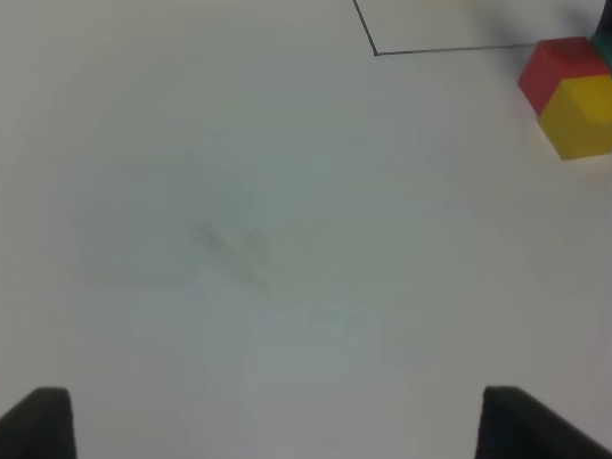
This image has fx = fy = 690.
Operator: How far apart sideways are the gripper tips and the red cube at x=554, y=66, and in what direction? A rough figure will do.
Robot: Right 18 cm.
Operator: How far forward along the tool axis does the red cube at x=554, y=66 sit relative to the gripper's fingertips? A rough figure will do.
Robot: 34 cm.
